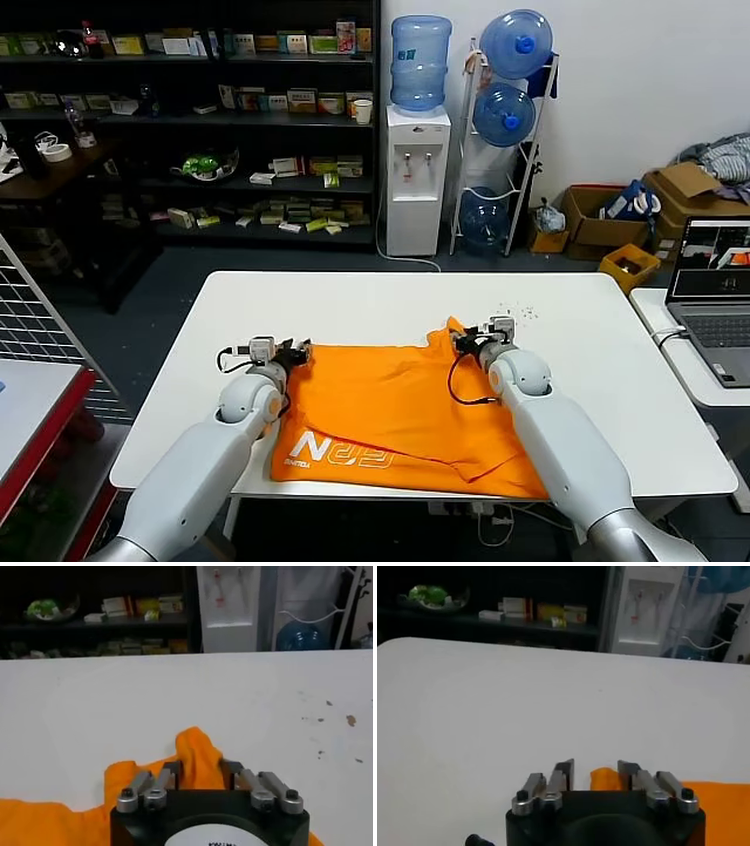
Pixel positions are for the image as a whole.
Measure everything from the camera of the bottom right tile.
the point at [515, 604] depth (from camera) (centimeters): 155.4
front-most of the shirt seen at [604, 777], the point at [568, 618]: shirt seen at [604, 777]
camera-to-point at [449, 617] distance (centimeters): 148.2
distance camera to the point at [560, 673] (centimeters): 36.7
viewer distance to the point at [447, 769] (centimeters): 22.2
